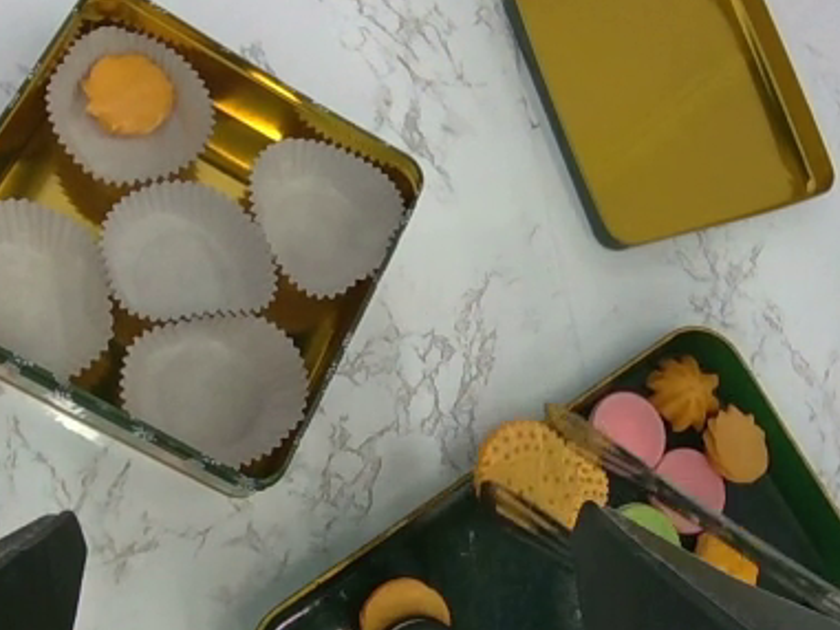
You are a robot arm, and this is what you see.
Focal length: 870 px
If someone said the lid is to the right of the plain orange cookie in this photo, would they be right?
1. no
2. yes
2
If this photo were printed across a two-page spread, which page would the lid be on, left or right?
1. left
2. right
2
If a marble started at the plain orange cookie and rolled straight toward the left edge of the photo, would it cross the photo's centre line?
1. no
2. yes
1
